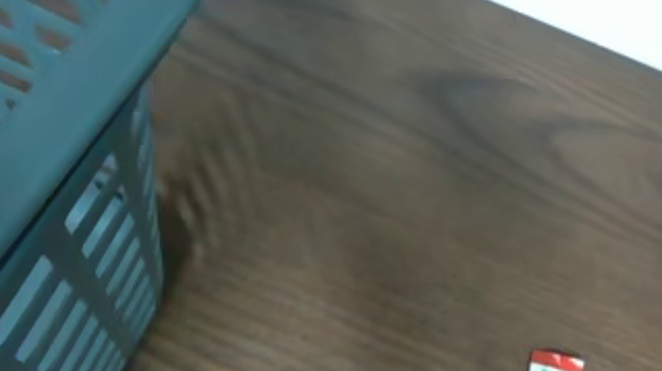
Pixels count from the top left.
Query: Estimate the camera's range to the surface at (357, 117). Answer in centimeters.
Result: 48.2
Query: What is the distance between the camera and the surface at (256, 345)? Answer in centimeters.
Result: 40.6
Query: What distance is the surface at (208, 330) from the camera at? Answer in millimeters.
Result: 409
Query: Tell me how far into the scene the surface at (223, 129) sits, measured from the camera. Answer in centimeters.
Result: 47.0
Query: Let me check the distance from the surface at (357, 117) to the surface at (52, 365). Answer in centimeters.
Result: 27.1
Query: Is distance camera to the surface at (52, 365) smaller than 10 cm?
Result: Nope.
